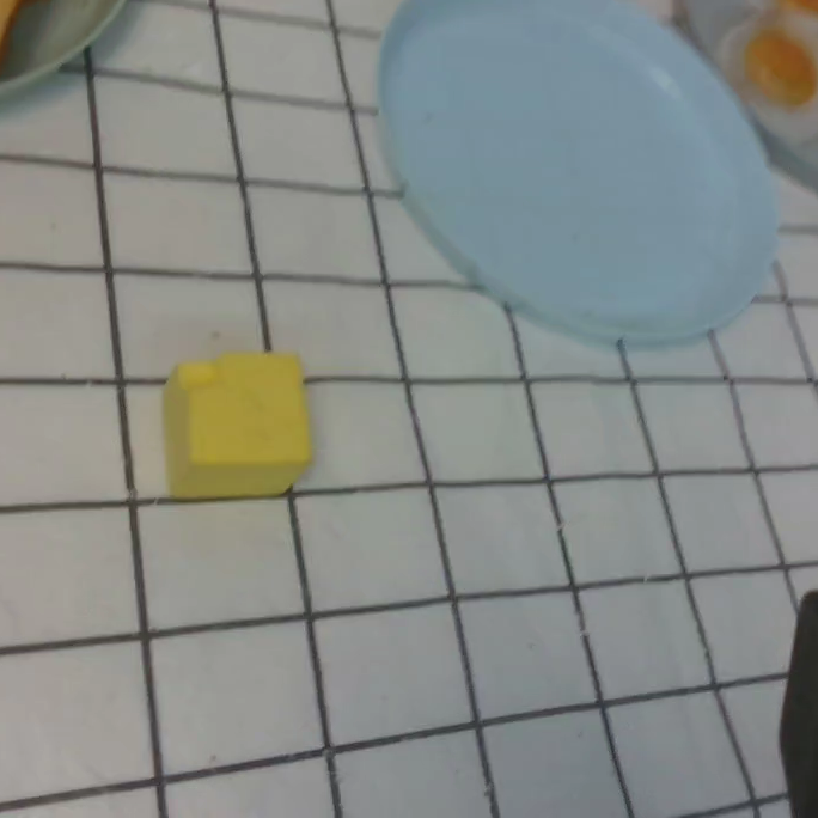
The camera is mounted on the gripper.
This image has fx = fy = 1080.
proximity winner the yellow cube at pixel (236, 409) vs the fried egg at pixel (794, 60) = yellow cube
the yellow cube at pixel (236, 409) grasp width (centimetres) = 4
